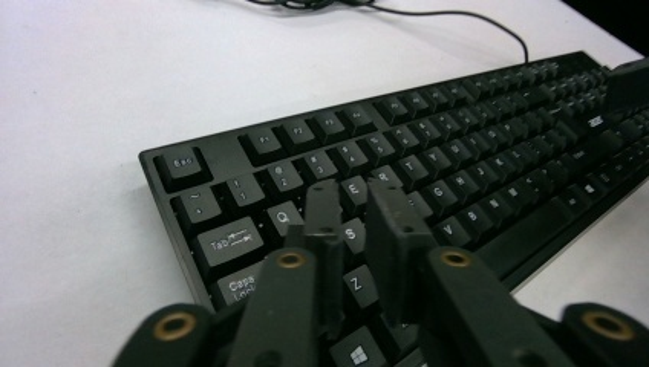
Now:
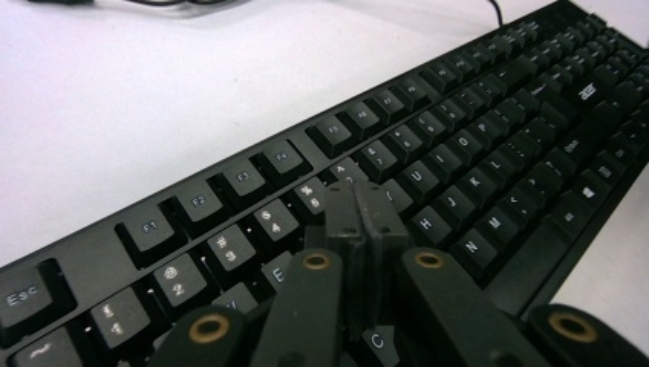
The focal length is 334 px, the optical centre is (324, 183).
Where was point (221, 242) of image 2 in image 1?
[313, 159]
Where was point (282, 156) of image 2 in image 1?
[357, 115]
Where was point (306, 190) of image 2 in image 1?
[374, 140]
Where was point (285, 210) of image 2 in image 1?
[358, 149]
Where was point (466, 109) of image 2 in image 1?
[495, 112]
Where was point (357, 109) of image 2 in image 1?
[412, 96]
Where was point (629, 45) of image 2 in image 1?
[634, 94]
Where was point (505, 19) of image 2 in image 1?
[531, 58]
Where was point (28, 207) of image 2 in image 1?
[165, 121]
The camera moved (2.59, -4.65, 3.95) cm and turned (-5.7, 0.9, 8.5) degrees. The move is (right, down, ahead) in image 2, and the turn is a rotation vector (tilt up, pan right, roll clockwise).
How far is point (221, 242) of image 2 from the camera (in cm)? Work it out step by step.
Same point in image 1: (313, 159)
Lens distortion: small
Without the rotation = (313, 159) rotated by (5.7, -0.9, -8.5) degrees = (302, 128)
Shift in y = 128 - 242 = -114 px
Pixels from centre = 128 - 183 = -55 px
Depth = (focal length * move down - pixels from centre * move ahead) / shift = (334 * (-4.65) - (-55) * 3.95) / (-114) = (-1553.1 - (-217.25)) / (-114) = -1335.85 / (-114) = 11.7 cm
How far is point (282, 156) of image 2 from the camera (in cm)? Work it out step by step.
Same point in image 1: (357, 115)
Lens distortion: small
Without the rotation = (357, 115) rotated by (5.7, -0.9, -8.5) degrees = (339, 76)
Shift in y = 76 - 156 = -80 px
Pixels from centre = 76 - 183 = -107 px
Depth = (focal length * move down - pixels from centre * move ahead) / shift = (334 * (-4.65) - (-107) * 3.95) / (-80) = (-1553.1 - (-422.65)) / (-80) = -1130.45 / (-80) = 14.1 cm
